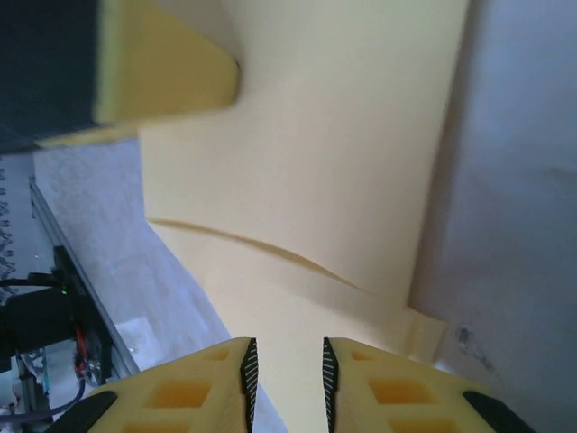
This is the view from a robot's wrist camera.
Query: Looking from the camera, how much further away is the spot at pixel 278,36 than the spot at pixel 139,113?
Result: 0.030 meters
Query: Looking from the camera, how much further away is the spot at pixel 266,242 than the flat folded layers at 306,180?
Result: 0.021 meters
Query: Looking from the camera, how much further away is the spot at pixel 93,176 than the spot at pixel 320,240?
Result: 0.195 meters
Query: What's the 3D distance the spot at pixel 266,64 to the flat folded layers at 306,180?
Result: 0.046 meters
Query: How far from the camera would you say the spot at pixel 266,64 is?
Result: 0.128 meters
